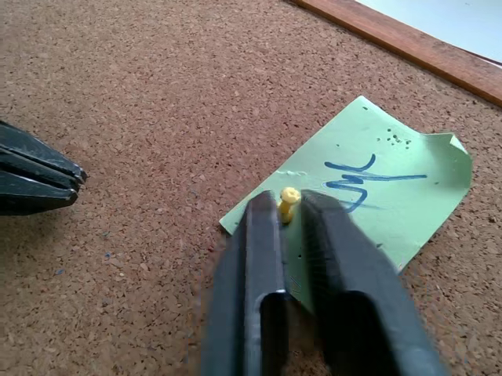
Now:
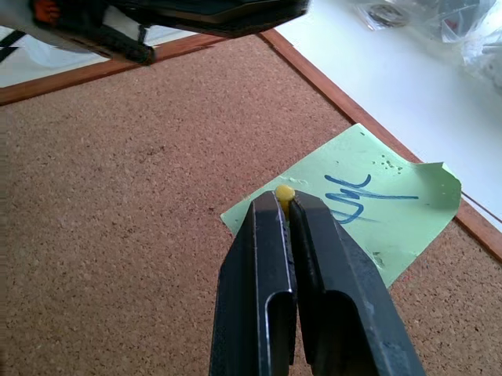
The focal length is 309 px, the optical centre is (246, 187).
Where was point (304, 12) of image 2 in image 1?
out of view
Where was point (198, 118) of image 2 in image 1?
[27, 32]
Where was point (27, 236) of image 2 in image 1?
out of view
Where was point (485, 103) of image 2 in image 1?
out of view
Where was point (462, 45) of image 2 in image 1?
out of view
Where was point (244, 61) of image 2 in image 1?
out of view
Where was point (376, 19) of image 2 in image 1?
out of view
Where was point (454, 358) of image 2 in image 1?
[463, 276]
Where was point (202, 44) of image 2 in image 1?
out of view
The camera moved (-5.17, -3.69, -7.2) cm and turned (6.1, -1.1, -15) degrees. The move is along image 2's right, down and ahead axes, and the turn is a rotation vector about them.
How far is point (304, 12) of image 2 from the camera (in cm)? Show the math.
In image 1: out of view, so can't triangulate
Depth by eye ≈ 9.7 cm
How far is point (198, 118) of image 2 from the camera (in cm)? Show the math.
In image 1: (27, 32)
Lens distortion: too large to triangulate
Depth by eye ≈ 24.3 cm
